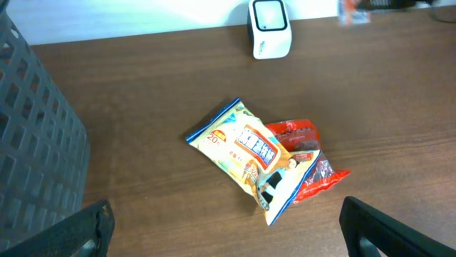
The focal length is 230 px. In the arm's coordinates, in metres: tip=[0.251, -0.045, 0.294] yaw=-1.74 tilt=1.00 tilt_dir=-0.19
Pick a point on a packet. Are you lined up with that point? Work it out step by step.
Packet: at (235, 140)
Spot straight below the gripper: (221, 252)
Offset right in the image ~ 0.021 m
Offset up in the image ~ 0.171 m
Image right, in the arm's axes = (cos(yaw), sin(yaw)) = (cos(-1.74), sin(-1.74)) = (-0.168, -0.986)
Image up, in the arm's axes = (-sin(yaw), cos(yaw)) = (0.986, -0.168)
Move = offset right * image right + offset up * image up = 0.021 * (-0.168, -0.986) + 0.171 * (0.986, -0.168) = (0.165, -0.049) m
Goal = tip + move = (0.251, -0.045) + (0.165, -0.049) = (0.416, -0.094) m
Length of the move = sqrt(0.165**2 + (-0.049)**2) = 0.172 m
Lined up (within 0.02 m)? 0.172 >= 0.02, so no
